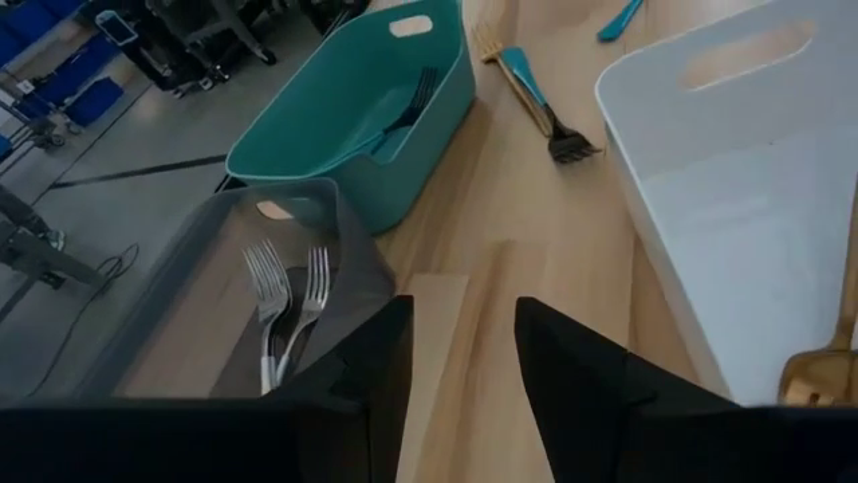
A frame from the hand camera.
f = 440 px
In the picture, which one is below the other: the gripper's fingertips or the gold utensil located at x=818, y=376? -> the gold utensil located at x=818, y=376
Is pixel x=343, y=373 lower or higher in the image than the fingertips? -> lower
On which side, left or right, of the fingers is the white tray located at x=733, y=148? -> right
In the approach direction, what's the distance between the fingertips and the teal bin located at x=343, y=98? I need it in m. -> ~0.350 m
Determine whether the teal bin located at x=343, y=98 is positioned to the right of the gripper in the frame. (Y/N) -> N
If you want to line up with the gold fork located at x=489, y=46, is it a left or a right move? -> right
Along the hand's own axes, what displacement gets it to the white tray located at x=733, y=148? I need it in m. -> right by 0.156 m, then up by 0.025 m, then forward by 0.145 m
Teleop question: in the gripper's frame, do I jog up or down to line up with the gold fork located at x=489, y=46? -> up
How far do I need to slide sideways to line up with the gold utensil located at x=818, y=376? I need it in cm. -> right by 13.0 cm
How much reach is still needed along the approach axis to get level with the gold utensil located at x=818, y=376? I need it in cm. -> ~3.5 cm
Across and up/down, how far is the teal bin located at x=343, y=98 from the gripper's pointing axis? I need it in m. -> left by 0.097 m, then up by 0.046 m
